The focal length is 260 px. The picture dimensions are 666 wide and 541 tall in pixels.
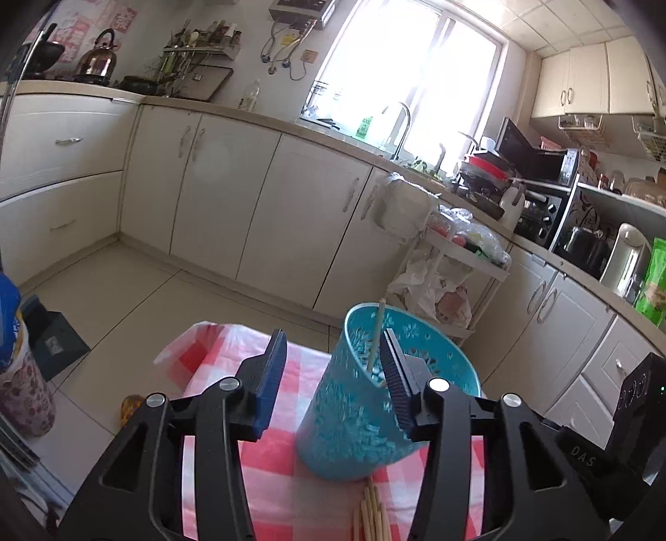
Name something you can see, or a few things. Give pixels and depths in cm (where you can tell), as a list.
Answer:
- red-checked cloth (287, 491)
- blue cup (375, 400): 14.3 cm

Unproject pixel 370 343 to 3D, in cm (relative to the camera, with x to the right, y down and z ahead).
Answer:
(3.8, 7.0, 23.6)

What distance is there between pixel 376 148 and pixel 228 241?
979 millimetres

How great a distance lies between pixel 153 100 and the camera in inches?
29.45

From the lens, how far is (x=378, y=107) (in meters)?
1.31

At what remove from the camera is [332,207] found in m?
0.96

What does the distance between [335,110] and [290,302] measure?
113.5 cm

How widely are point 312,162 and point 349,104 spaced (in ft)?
2.44

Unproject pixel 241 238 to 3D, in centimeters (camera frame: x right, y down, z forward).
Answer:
(-37.2, -13.3, 102.0)

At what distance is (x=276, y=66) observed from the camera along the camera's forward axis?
1.13 m

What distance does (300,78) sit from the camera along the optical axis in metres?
1.18

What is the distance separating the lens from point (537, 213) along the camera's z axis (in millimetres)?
998

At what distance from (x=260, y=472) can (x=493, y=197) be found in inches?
57.27

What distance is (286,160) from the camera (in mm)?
896

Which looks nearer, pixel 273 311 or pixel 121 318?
pixel 121 318

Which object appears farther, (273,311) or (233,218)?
(273,311)

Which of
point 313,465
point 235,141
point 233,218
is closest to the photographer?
point 313,465

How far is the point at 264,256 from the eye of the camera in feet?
3.44
